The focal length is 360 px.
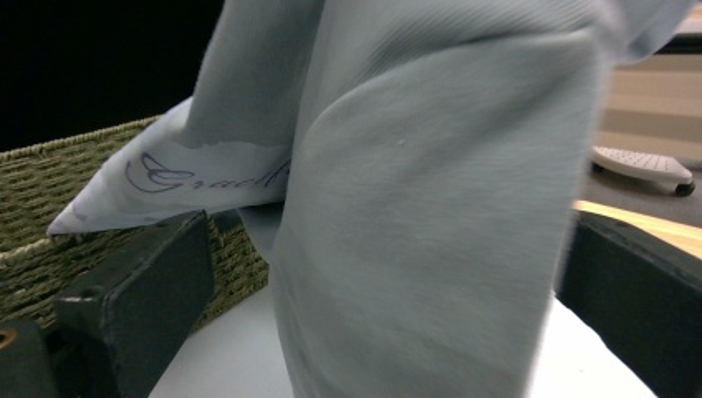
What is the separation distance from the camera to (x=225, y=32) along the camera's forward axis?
0.285 feet

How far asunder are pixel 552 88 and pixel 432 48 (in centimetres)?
2.4

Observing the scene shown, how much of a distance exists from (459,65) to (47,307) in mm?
268

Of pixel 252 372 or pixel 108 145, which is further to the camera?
pixel 108 145

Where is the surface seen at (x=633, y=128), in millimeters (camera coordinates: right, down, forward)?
(878, -217, 1107)

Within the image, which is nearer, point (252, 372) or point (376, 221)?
point (376, 221)

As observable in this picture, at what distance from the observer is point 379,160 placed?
0.081 metres

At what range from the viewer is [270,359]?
0.261m

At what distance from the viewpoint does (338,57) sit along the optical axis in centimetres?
8.4

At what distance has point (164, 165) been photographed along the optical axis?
4.69 inches

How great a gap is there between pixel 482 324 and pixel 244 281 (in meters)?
0.266

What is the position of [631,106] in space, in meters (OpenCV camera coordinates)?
(0.855, -0.278, 1.085)

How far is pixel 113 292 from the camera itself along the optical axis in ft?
0.189

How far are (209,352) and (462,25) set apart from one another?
28.3 cm

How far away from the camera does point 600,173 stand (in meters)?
1.637

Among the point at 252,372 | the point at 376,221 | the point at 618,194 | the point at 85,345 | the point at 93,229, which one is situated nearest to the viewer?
the point at 85,345

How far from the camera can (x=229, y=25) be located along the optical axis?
86 millimetres

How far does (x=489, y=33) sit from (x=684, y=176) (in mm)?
1842

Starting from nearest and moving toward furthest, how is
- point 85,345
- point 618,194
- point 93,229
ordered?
1. point 85,345
2. point 93,229
3. point 618,194

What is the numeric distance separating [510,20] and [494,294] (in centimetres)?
5.3

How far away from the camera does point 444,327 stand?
0.260 ft

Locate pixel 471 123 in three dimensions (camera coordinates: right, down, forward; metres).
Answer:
(0.024, -0.015, 0.072)
